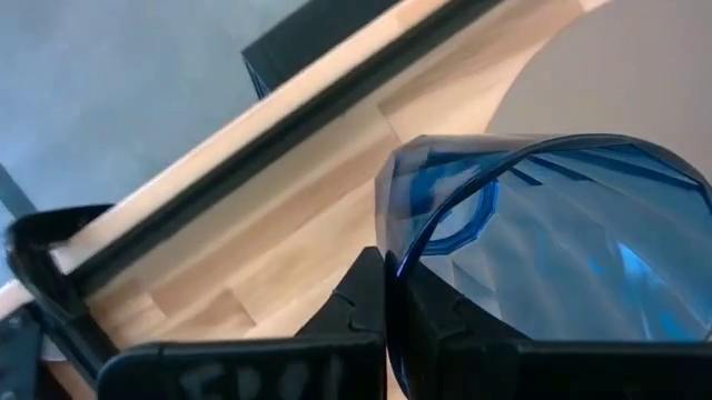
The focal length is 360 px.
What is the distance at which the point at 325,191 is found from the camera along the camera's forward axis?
0.28 meters

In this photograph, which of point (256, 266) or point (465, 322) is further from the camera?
point (256, 266)

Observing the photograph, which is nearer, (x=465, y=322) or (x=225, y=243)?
(x=465, y=322)

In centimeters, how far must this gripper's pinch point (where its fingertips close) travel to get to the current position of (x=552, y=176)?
7.8

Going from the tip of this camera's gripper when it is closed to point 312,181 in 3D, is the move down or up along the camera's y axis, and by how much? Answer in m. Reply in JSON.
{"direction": "up", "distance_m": 0.036}

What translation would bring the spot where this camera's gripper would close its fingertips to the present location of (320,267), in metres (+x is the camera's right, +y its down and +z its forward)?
(-0.040, 0.032, 0.175)

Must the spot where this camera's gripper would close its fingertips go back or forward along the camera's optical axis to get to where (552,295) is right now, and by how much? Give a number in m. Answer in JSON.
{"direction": "forward", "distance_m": 0.028}

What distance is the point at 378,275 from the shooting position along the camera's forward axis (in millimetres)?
87

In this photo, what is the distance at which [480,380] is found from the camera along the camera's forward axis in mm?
47

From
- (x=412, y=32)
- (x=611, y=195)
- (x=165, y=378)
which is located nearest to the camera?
(x=165, y=378)

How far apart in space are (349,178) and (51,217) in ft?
0.75

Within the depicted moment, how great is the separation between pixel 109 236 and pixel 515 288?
28.1 cm

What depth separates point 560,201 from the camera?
0.14 m

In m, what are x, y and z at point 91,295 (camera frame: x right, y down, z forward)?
(-0.211, 0.072, 0.280)

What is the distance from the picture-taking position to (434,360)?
64mm

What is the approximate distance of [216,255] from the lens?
11.10 inches

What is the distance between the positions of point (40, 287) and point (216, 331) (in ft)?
0.40

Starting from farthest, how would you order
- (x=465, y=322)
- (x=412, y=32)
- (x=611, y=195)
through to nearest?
1. (x=412, y=32)
2. (x=611, y=195)
3. (x=465, y=322)

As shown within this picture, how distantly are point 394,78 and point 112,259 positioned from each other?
0.26 metres

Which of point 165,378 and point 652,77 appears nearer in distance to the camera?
point 165,378

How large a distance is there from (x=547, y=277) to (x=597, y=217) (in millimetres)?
29

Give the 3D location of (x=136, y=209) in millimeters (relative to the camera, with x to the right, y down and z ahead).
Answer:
(-170, 5, 272)

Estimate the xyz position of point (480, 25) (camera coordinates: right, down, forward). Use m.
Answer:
(0.092, -0.135, 0.271)

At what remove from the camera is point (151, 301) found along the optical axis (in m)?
0.28

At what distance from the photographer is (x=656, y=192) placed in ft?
0.42

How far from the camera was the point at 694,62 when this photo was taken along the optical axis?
27.7 cm

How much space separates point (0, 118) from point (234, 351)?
2.562 feet
